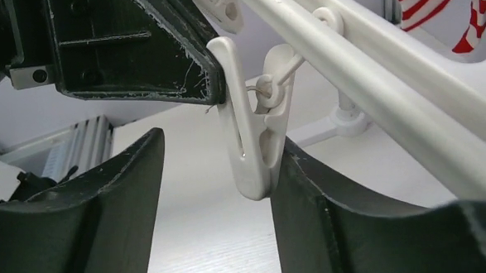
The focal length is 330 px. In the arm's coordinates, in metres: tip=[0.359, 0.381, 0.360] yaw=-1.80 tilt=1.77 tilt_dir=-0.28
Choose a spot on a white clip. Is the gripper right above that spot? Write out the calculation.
White clip: pixel (243, 137)
Spot straight below the gripper: (214, 135)
Gap right in the image ≈ 0.019 m
Gap up in the image ≈ -0.033 m
Image right, in the arm's axes = (cos(yaw), sin(yaw)) = (cos(-1.80), sin(-1.80)) = (-0.227, -0.974)
Image up, in the arm's axes = (-sin(yaw), cos(yaw)) = (0.974, -0.227)
Move = gap right * image right + gap up * image up = 0.019 * (-0.227, -0.974) + (-0.033) * (0.974, -0.227) = (-0.036, -0.011) m
Goal = tip + move = (0.359, 0.381) + (-0.036, -0.011) = (0.323, 0.370) m
Distance to move = sqrt((-0.036)^2 + (-0.011)^2) = 0.038 m
Lined up (within 0.02 m)? 0.038 >= 0.02, so no
